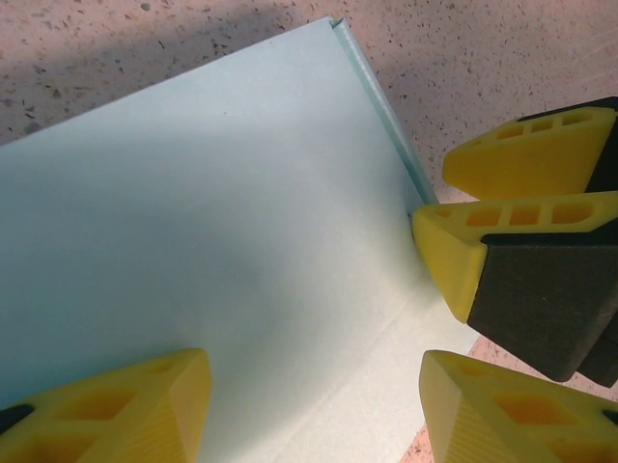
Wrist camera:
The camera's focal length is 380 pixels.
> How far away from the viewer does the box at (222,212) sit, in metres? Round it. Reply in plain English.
From the viewpoint of this photo, the box at (222,212) is 0.10 m away.
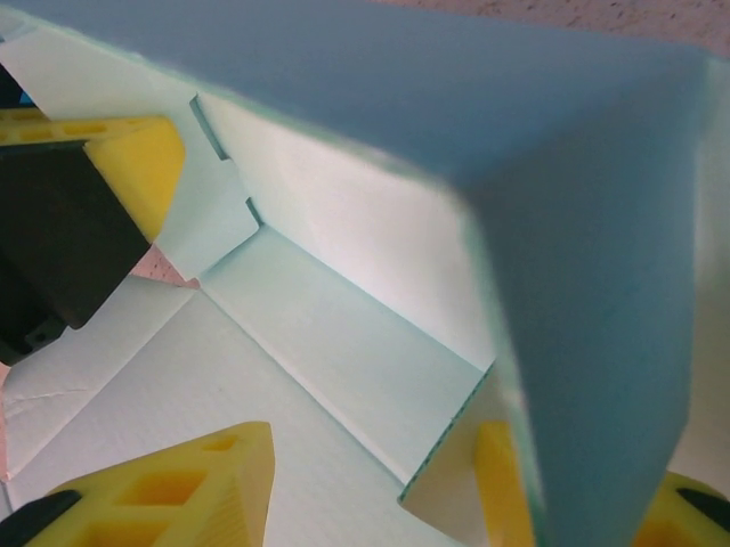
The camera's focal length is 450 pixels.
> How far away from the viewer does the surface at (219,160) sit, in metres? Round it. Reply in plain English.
From the viewpoint of this photo, the surface at (219,160) is 0.17 m away.
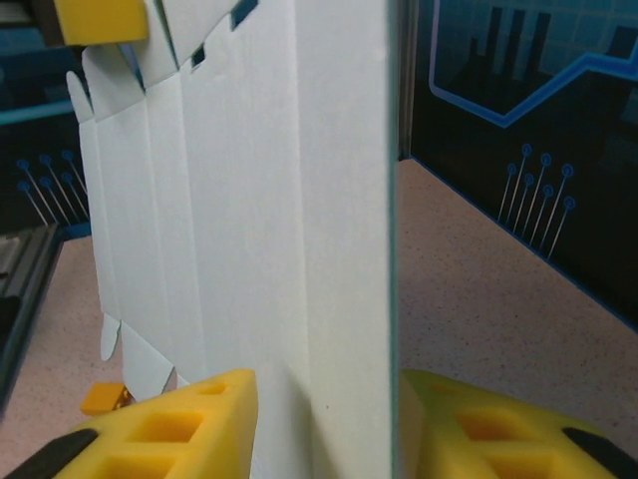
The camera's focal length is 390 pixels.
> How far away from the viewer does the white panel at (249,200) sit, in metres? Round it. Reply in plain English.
From the viewpoint of this photo, the white panel at (249,200) is 0.12 m away.
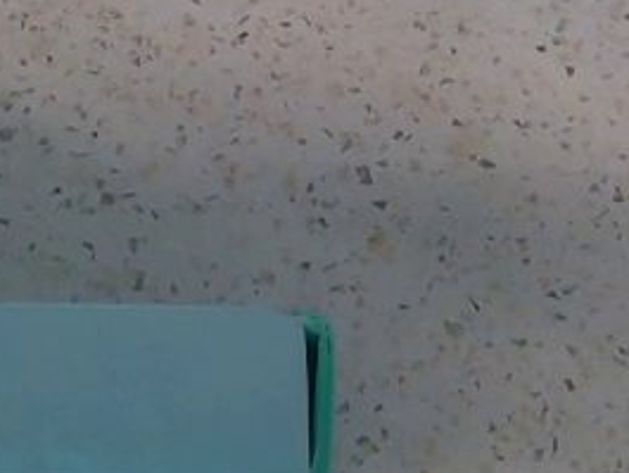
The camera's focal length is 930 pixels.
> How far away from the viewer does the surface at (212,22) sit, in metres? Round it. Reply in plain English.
From the viewpoint of this photo, the surface at (212,22) is 0.22 m away.
